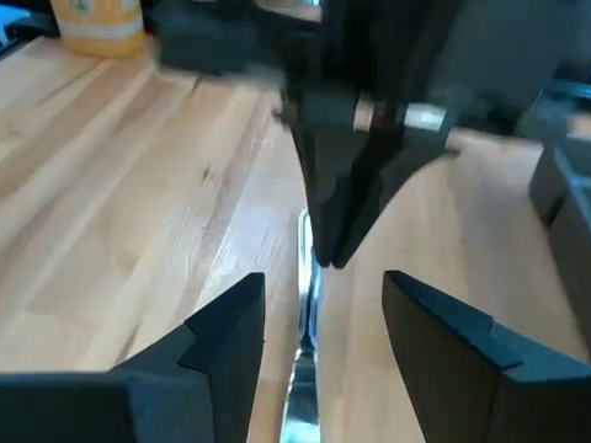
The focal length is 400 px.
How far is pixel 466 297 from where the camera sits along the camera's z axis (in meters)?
0.250

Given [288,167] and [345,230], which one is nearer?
[345,230]

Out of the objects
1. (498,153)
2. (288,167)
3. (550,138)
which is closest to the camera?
(550,138)

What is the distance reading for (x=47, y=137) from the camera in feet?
1.013

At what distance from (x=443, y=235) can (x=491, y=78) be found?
0.599ft

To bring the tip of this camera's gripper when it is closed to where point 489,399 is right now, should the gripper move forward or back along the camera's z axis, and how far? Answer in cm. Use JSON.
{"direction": "back", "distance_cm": 4.9}

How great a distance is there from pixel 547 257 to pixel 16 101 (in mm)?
440

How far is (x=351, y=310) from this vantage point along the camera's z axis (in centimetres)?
23.4

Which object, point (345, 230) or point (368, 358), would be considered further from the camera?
point (368, 358)

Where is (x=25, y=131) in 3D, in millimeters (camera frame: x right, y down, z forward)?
(-214, -72, 311)

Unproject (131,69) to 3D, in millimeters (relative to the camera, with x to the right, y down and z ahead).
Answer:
(-164, -152, 395)

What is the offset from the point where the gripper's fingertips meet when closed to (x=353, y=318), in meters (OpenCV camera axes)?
(0.025, 0.037, 0.122)

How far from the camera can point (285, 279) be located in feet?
0.800

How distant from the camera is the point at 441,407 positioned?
7.5cm

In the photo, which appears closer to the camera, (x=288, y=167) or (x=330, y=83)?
(x=330, y=83)

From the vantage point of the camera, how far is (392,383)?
0.207m

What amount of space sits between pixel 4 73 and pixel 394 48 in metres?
0.388

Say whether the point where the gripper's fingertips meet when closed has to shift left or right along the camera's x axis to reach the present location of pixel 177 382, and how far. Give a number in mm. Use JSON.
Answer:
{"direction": "left", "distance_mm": 22}

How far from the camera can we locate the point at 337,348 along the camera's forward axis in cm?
21.7

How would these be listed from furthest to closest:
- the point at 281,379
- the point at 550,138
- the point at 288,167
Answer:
the point at 288,167, the point at 281,379, the point at 550,138

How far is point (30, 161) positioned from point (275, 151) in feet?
0.600

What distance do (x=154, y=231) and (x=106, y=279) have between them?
0.043 meters

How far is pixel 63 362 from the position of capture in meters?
0.194

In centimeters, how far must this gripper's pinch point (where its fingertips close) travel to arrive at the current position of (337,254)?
9.1

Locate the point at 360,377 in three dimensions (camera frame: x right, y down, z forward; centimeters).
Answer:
(3.4, 8.1, 20.7)

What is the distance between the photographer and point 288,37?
15.2 centimetres

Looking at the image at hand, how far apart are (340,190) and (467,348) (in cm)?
12.1
